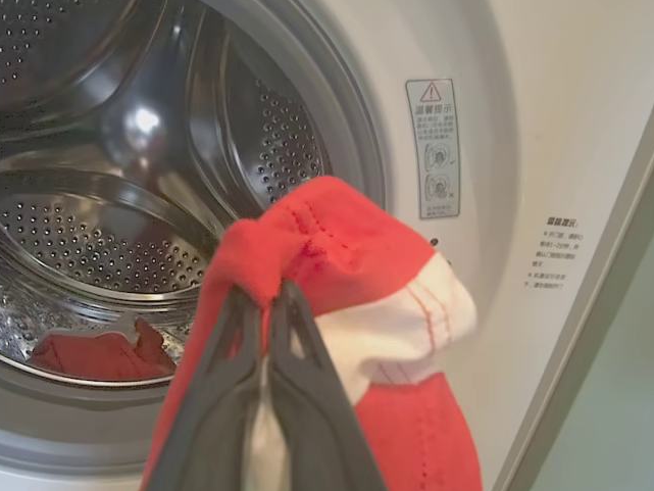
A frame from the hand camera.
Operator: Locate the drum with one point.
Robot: [89, 139]
